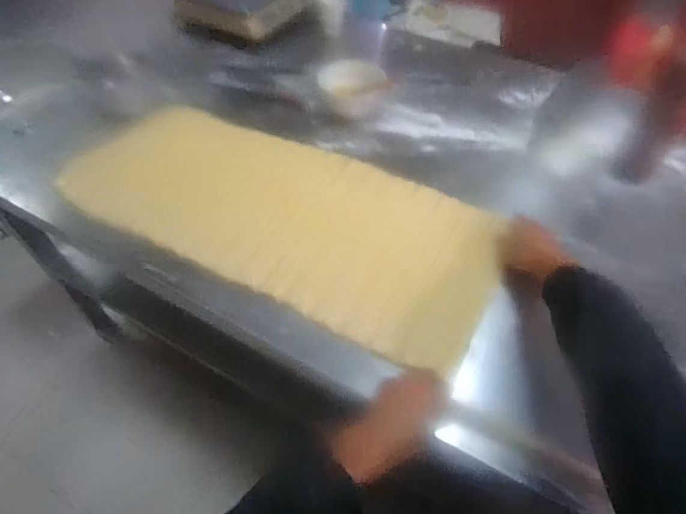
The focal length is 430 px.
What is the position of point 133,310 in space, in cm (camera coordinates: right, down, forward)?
(-65.9, 16.9, 135.9)

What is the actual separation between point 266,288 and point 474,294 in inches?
12.88

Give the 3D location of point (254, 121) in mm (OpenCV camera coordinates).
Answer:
(-211, -322, 1027)

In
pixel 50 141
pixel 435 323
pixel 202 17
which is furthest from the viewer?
pixel 202 17

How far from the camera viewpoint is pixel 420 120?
1008 mm

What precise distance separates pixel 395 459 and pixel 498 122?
0.83 metres

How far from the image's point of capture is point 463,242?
732 mm

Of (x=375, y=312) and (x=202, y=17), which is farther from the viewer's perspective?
(x=202, y=17)

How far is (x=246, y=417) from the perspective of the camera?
1.40m

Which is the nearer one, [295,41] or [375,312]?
[375,312]

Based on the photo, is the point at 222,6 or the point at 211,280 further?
the point at 222,6

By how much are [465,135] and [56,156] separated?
0.89 meters

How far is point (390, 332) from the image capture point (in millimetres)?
647

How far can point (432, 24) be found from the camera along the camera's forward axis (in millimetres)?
1837

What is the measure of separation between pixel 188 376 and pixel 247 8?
1.18 metres

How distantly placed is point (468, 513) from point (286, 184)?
608mm

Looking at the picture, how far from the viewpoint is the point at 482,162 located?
0.94m

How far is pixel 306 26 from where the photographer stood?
124.5 centimetres

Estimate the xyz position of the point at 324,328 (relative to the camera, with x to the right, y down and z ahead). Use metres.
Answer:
(-0.028, 0.107, 0.647)

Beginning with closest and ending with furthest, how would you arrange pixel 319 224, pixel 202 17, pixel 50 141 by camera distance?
pixel 319 224
pixel 50 141
pixel 202 17

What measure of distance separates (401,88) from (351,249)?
0.55 metres

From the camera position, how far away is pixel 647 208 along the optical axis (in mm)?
795

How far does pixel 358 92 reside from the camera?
3.259 ft
